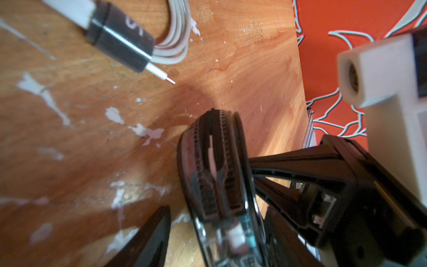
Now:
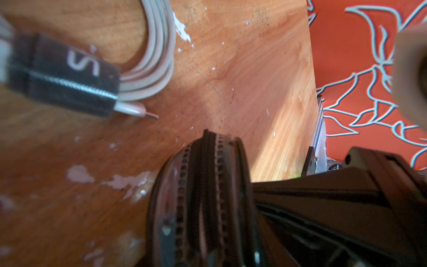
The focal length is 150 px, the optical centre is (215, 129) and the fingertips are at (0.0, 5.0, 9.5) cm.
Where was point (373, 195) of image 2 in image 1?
[335, 156]
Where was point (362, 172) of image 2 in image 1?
[329, 146]
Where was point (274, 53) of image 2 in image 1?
[267, 60]
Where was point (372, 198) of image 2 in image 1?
[334, 157]
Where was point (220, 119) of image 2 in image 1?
[221, 103]
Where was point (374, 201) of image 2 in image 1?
[335, 158]
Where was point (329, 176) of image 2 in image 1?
[307, 149]
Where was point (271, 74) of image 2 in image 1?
[264, 77]
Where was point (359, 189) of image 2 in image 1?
[326, 153]
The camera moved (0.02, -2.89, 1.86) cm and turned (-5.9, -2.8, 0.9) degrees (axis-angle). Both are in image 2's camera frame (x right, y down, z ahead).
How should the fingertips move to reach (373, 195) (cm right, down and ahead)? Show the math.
Match in image 1: (335, 156)
Lens distortion: small
Without the rotation = (335, 156) rotated by (5.9, 2.8, -0.9) degrees = (346, 139)
Shift in y = 139 - 195 = -56 px
Pixels from centre = 139 - 129 = 10 px
Depth = (focal length * move down - pixels from centre * move ahead) / shift = (150 * (-2.89) - 10 * 1.86) / (-56) = (-433.5 - 18.6) / (-56) = -452.1 / (-56) = 8.1 cm
Right of the camera ~ 8.6 cm
Down from the camera ~ 3.4 cm
Offset = (right, down, depth) - fingertips = (8.6, 3.4, 8.1) - (0.0, 5.0, 9.5) = (8.6, -1.6, -1.4) cm
Would the fingertips close on that exact spot? no
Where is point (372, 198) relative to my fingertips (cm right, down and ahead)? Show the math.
Match in image 1: (334, 157)
Lens distortion: small
Without the rotation = (334, 157) rotated by (5.9, 2.8, -0.9) degrees = (345, 140)
Shift in y = 140 - 198 = -58 px
Pixels from centre = 140 - 129 = 11 px
Depth = (focal length * move down - pixels from centre * move ahead) / shift = (150 * (-2.89) - 11 * 1.86) / (-58) = (-433.5 - 20.46) / (-58) = -453.96 / (-58) = 7.8 cm
Right of the camera ~ 8.2 cm
Down from the camera ~ 3.4 cm
Offset = (right, down, depth) - fingertips = (8.2, 3.4, 7.8) - (0.0, 5.0, 9.5) = (8.2, -1.6, -1.7) cm
Would the fingertips close on that exact spot? no
